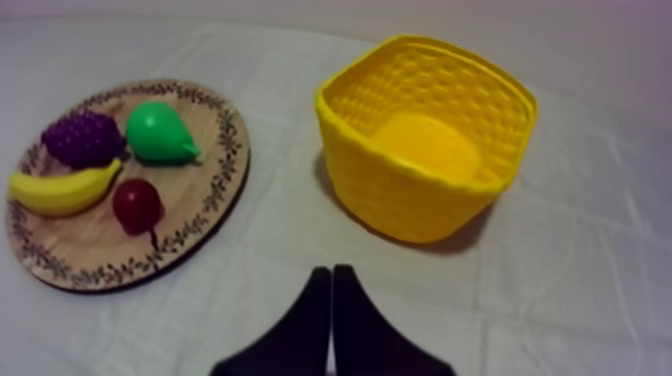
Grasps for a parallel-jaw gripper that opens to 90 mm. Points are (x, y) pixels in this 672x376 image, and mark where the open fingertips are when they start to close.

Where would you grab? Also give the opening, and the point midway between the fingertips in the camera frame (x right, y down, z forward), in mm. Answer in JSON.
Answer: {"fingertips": [[110, 228], [169, 192]], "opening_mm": 68, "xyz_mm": [-192, 20, 325]}

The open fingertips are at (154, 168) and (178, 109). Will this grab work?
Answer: Yes

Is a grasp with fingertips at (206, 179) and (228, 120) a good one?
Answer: No

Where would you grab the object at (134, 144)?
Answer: [[123, 138], [199, 134]]

